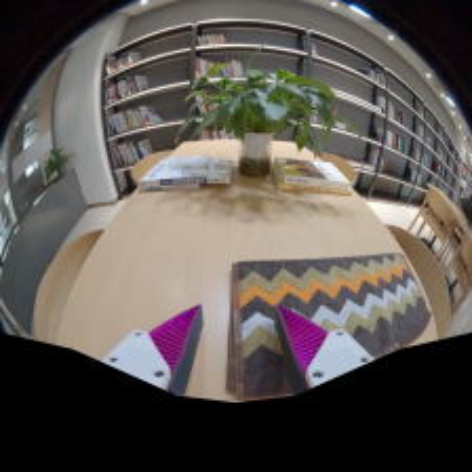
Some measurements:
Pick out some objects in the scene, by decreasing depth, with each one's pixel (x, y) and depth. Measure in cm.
- wooden chair: [338, 161]; 81.2 cm
- wooden chair: [148, 163]; 75.9 cm
- book: [190, 169]; 48.8 cm
- book: [289, 171]; 46.3 cm
- book: [279, 182]; 46.0 cm
- green potted plant: [253, 108]; 30.9 cm
- zigzag patterned placemat: [376, 300]; 19.6 cm

